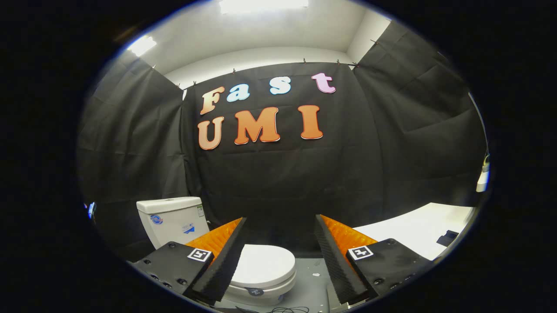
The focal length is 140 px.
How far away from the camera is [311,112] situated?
1.09m

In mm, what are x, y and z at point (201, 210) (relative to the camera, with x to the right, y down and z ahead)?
(-417, 283, 610)

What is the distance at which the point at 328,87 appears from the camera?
1.12m

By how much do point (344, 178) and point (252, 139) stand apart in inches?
31.50

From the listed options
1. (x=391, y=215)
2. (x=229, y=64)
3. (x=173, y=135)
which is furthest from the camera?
(x=229, y=64)

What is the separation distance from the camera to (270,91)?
1171mm

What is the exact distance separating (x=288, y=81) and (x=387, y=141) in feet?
3.62

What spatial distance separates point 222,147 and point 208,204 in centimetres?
66.3

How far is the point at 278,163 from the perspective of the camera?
3.500ft

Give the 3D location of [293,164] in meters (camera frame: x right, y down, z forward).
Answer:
(0.081, 0.013, 1.047)

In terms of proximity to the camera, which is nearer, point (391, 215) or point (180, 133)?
point (391, 215)

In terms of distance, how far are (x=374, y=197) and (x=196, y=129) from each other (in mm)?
1834

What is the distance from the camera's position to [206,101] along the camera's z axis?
1.27m

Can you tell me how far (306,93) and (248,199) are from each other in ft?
3.80

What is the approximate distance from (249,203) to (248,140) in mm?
592

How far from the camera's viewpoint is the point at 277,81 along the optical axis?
1.18 m

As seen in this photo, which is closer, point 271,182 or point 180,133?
point 271,182

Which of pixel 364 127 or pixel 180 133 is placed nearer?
pixel 364 127

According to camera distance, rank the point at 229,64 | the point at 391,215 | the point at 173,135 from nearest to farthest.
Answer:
the point at 391,215, the point at 173,135, the point at 229,64

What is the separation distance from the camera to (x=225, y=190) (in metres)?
1.14

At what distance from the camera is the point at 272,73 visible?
1.22 meters

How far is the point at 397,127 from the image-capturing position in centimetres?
92.5

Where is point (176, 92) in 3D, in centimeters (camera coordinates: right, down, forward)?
(-133.0, -101.2, 119.7)
